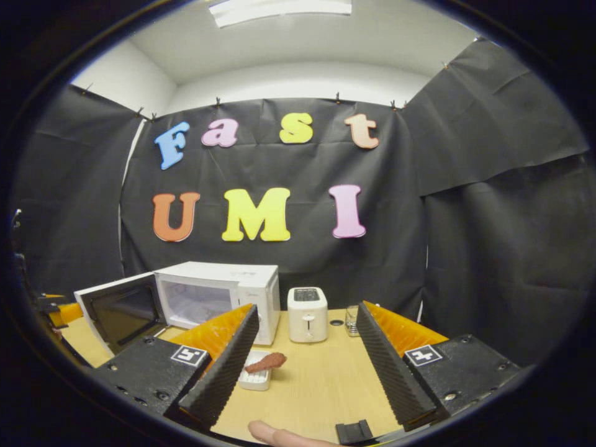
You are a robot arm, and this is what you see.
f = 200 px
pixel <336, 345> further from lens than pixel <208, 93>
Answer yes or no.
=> no
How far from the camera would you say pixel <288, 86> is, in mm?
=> 1198 mm
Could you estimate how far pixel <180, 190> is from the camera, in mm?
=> 980 mm
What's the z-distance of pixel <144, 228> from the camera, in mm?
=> 889 mm
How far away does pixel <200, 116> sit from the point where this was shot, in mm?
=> 1038 mm
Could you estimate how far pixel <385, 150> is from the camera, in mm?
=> 988 mm
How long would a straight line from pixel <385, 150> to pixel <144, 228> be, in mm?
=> 1470 mm
